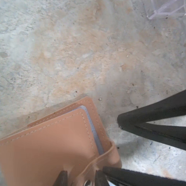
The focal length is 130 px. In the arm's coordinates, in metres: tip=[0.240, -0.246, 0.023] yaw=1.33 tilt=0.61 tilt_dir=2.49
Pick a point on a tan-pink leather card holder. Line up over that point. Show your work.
Tan-pink leather card holder: pixel (42, 154)
Spot straight below the gripper: (76, 169)
Gap right in the image ≈ -0.027 m
Gap up in the image ≈ 0.013 m
Image right, in the arm's axes = (cos(yaw), sin(yaw)) = (cos(1.33), sin(1.33)) = (0.238, 0.971)
Image up, in the arm's axes = (-sin(yaw), cos(yaw)) = (-0.971, 0.238)
Move = gap right × image right + gap up × image up = -0.027 × (0.238, 0.971) + 0.013 × (-0.971, 0.238) = (-0.019, -0.023) m
New position = tip + move = (0.240, -0.246) + (-0.019, -0.023) = (0.221, -0.269) m
Length of the move = √((-0.019)² + (-0.023)²) = 0.030 m
Lined up before the move (within 0.02 m)? 0.030 ≥ 0.02, so no
